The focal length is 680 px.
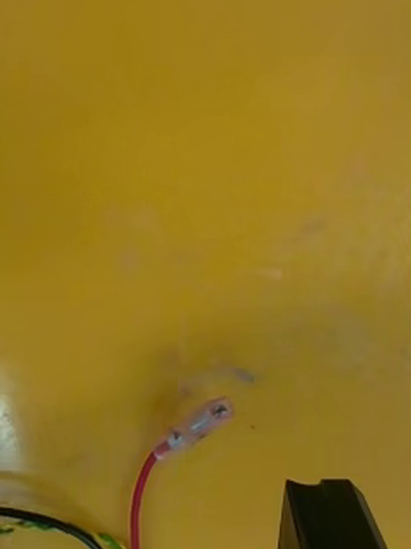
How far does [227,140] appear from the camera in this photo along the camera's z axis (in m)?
0.13

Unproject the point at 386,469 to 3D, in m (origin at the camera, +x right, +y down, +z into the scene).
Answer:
(0.042, 0.045, 0.171)

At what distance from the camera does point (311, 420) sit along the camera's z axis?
163 millimetres

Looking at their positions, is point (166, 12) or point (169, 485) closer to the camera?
point (166, 12)

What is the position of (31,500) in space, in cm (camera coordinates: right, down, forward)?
(-4.2, 5.3, 16.7)

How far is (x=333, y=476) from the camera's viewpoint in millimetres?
171

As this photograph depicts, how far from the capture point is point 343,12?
0.396 ft

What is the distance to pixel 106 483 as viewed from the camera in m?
0.17

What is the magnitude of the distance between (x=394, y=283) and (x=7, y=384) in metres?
0.09

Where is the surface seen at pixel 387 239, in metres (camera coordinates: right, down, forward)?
(0.037, -0.008, 0.143)

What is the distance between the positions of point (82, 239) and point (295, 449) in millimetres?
72

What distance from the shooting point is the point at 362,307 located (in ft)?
0.49

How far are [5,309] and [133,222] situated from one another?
0.111 ft

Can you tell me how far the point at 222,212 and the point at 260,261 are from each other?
14 mm

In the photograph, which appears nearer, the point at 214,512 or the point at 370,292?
the point at 370,292

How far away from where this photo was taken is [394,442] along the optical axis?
6.60 inches

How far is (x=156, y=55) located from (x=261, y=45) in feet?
0.07

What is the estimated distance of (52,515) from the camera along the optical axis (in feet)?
0.56

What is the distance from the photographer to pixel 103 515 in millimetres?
171

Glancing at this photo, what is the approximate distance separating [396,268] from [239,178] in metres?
0.04

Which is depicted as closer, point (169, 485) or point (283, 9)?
point (283, 9)

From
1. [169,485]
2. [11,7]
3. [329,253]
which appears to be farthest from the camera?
[169,485]

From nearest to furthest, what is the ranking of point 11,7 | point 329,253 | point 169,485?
point 11,7, point 329,253, point 169,485
